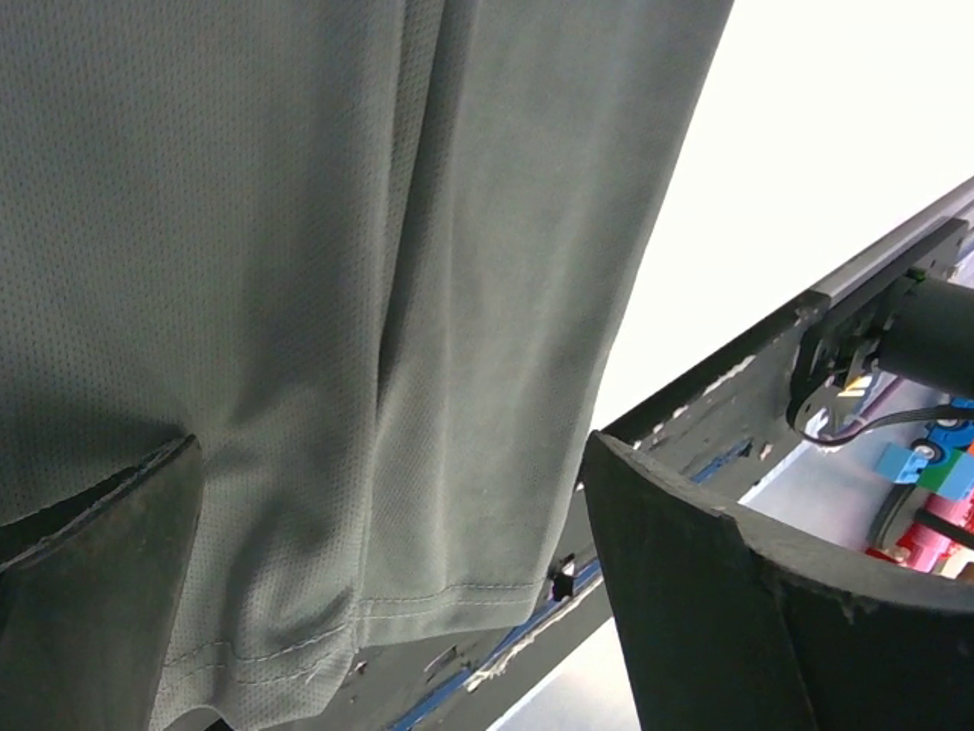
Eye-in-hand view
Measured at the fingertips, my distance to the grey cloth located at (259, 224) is 5.7 cm.
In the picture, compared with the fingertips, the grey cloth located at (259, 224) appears higher.
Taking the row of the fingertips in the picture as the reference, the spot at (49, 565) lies below it.
